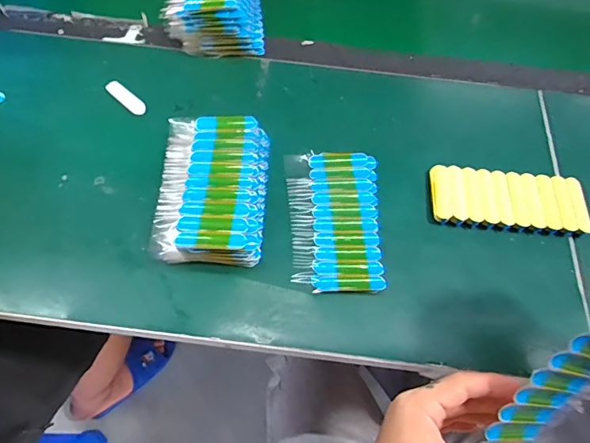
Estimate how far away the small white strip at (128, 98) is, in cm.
50.1
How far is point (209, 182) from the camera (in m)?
0.408
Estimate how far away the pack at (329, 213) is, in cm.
43.8
